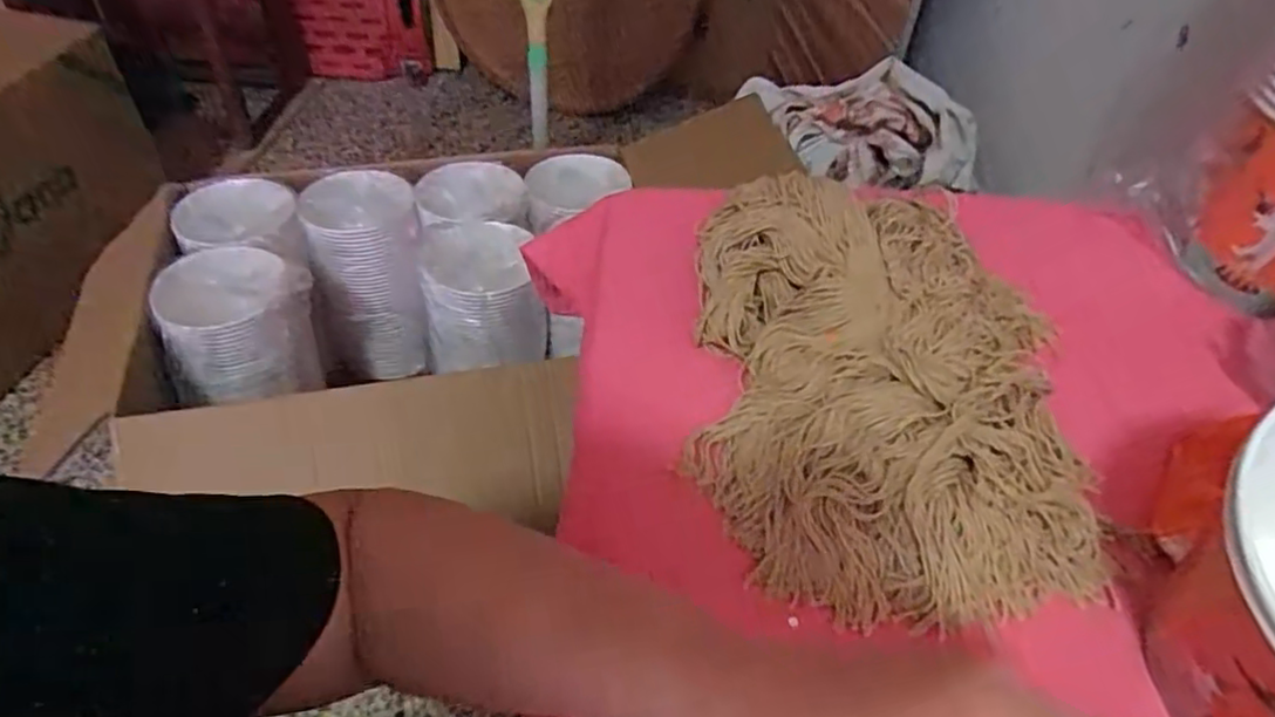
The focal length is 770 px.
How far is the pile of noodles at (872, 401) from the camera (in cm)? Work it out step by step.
Opposite edges: (866, 193), (866, 632)
Real size: about 26.7 cm
Size in pixels = 632 - 193 = 439 px
Distance = focal length * real size / size in pixels = 770 * 26.7 / 439 = 46.8 cm
